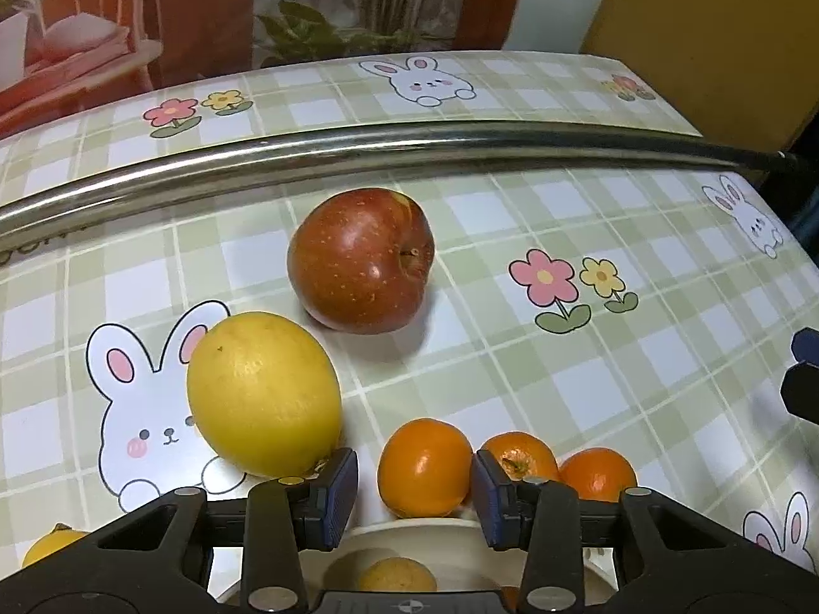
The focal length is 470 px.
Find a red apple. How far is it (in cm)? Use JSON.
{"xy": [362, 251], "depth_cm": 17.1}
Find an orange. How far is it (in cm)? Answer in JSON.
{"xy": [425, 458], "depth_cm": 15.9}
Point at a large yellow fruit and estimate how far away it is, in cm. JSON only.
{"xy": [263, 388], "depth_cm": 13.9}
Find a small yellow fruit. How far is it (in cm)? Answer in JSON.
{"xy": [394, 573], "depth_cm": 14.1}
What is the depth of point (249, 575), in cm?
6.6
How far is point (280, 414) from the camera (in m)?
0.139
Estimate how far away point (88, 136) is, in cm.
25.1
